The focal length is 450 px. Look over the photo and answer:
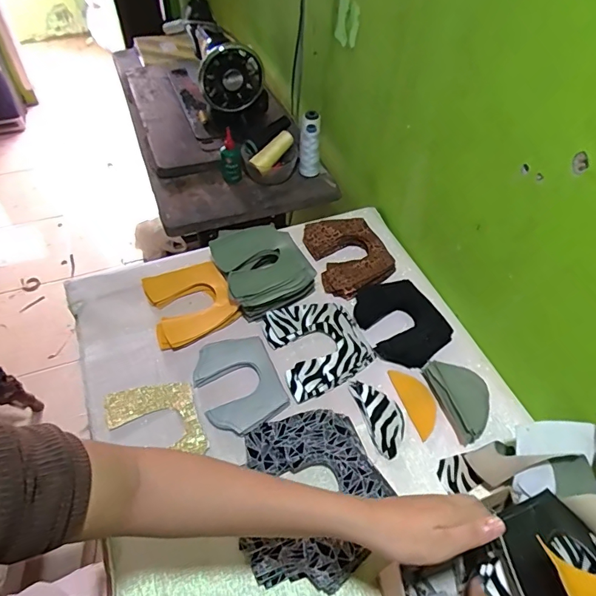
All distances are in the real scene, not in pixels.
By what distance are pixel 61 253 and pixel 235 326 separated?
1.464 meters

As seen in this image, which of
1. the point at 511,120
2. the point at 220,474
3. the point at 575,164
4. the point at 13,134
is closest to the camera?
the point at 220,474

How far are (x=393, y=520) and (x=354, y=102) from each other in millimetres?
839

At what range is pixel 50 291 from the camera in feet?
5.476

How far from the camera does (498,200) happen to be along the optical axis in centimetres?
61.0

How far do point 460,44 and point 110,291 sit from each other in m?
0.665

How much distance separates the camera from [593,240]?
1.654ft

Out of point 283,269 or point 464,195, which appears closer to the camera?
point 464,195

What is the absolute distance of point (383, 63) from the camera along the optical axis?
0.796m

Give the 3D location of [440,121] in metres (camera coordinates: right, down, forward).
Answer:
(0.217, -0.269, 0.682)

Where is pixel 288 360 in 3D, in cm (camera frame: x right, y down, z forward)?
(-1.5, 9.7, 70.2)

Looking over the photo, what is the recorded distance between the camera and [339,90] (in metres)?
0.975

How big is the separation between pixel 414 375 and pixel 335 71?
26.15 inches

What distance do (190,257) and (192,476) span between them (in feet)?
1.714

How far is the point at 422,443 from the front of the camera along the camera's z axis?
62.5 centimetres

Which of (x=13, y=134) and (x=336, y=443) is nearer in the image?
(x=336, y=443)

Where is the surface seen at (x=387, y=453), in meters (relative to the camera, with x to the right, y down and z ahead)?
(0.123, 0.214, 0.617)

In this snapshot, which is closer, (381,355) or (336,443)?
(336,443)

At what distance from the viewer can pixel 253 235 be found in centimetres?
79.1

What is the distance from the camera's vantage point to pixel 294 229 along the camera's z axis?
878 mm

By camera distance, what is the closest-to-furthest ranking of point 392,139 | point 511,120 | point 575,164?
1. point 575,164
2. point 511,120
3. point 392,139

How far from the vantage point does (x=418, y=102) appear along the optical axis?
713mm

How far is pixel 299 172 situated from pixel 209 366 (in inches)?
20.35
